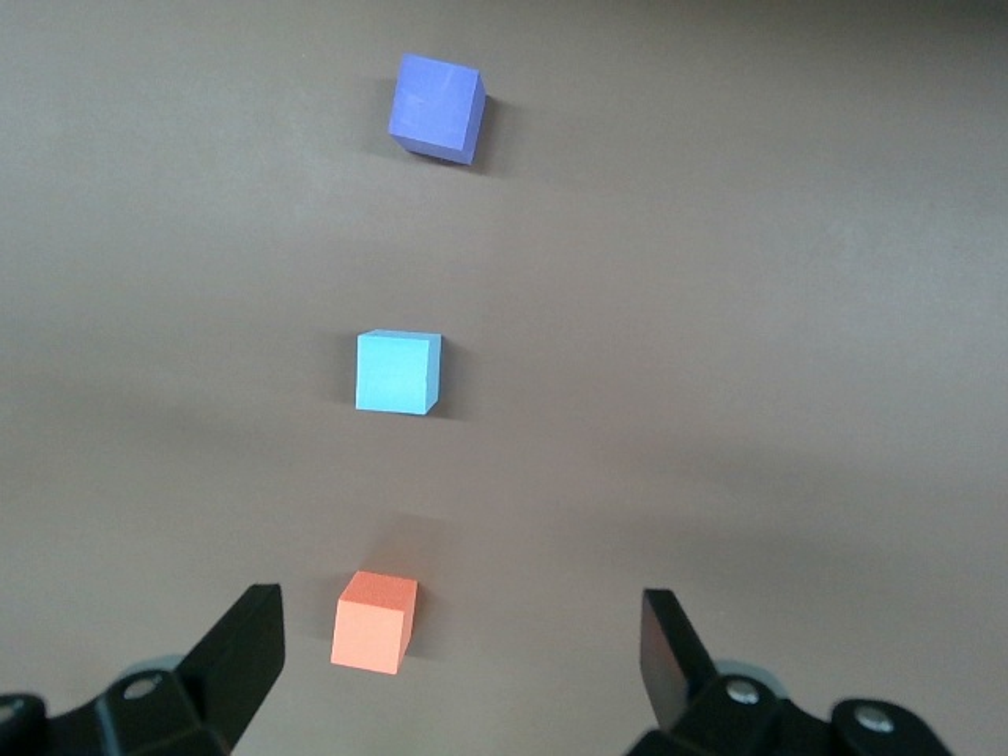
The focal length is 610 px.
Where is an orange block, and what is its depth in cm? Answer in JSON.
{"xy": [375, 605], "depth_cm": 53.8}
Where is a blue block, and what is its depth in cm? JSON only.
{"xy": [438, 101], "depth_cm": 45.8}
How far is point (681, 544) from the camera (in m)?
0.566
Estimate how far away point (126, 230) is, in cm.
54.4
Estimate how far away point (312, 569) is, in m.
0.591
